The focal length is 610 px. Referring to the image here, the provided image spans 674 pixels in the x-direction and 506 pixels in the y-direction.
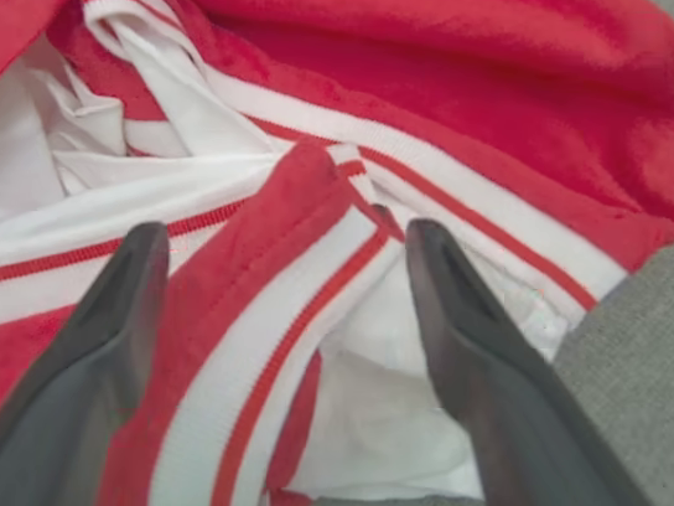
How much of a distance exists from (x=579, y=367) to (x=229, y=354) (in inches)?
4.15

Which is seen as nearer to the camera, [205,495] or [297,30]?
[205,495]

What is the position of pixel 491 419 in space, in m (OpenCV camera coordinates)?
(0.019, 0.020, 0.078)

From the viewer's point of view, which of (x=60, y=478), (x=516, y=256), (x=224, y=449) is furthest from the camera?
(x=516, y=256)

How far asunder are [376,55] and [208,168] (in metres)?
0.059

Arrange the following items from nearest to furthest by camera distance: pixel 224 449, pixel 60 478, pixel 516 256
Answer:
pixel 60 478 < pixel 224 449 < pixel 516 256

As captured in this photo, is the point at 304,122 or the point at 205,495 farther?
the point at 304,122

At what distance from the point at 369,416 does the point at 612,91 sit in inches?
4.00

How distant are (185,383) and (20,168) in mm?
69

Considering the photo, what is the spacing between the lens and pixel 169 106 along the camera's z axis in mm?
132

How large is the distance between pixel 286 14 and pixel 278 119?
0.090 feet

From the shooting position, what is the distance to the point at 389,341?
13.0cm

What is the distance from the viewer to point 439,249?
98 millimetres

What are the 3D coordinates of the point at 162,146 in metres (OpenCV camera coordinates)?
(-0.042, -0.026, 0.141)

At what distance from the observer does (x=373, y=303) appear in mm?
131

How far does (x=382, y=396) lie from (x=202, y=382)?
0.146 ft

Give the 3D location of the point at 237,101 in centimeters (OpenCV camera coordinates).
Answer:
(-2.7, -4.1, 15.9)

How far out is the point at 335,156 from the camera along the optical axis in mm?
138

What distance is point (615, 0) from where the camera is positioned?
0.495 ft

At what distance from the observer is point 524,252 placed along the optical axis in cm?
15.3

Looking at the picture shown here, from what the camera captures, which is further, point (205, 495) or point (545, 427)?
point (205, 495)

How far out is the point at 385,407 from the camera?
5.55 inches

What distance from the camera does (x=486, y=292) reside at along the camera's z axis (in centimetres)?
9.0
